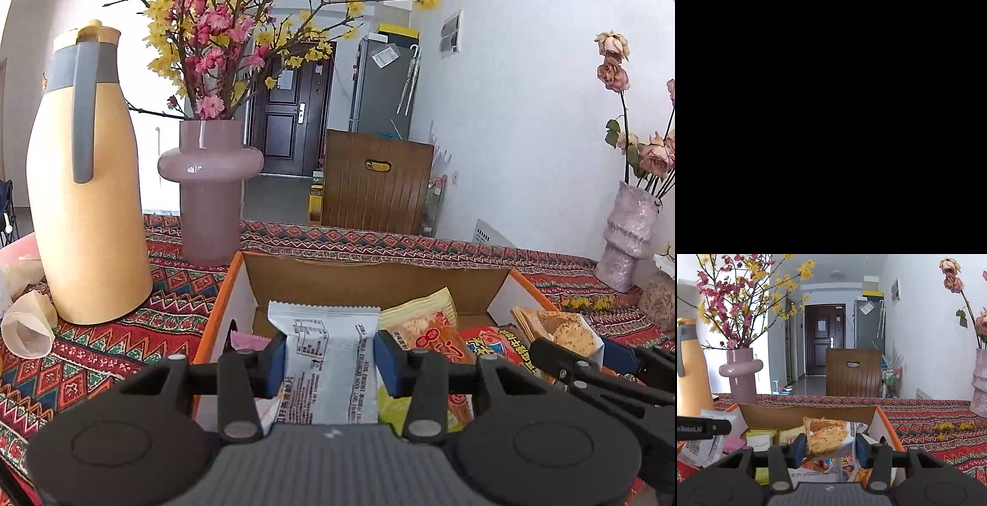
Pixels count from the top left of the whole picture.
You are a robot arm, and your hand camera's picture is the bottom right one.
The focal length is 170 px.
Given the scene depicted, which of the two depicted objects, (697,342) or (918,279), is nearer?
(697,342)

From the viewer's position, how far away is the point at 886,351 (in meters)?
2.758

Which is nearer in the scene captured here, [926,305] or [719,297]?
[719,297]

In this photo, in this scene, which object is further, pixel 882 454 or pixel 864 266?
pixel 864 266

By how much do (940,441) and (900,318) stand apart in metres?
1.979

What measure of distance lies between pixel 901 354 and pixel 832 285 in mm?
3094

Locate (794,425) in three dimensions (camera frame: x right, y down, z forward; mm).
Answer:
(-82, 98, 345)

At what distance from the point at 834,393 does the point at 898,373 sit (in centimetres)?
112.0

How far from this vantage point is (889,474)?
59 millimetres

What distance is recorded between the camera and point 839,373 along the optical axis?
3.746 ft

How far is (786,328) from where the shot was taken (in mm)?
3420

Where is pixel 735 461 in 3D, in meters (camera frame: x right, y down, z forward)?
(-0.052, 0.042, 0.069)

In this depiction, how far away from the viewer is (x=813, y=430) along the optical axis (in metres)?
0.141

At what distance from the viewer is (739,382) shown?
443 millimetres

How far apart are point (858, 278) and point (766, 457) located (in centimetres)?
419.1

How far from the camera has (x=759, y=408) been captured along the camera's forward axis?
0.346m

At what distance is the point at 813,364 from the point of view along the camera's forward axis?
4764 mm
